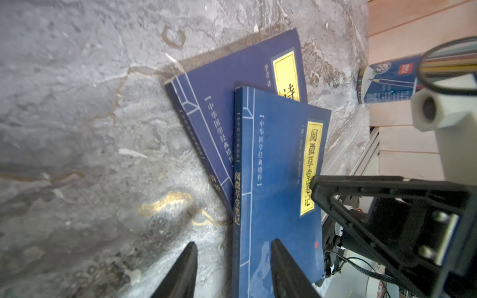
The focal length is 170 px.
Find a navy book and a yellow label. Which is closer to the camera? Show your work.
Navy book: at (280, 126), depth ≈ 13.4 cm
Yellow label: at (315, 127), depth ≈ 17.0 cm
Depths: 13.4 < 17.0
Answer: navy book
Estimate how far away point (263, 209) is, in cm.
13.0
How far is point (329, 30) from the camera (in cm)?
21.7
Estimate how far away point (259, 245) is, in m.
0.130
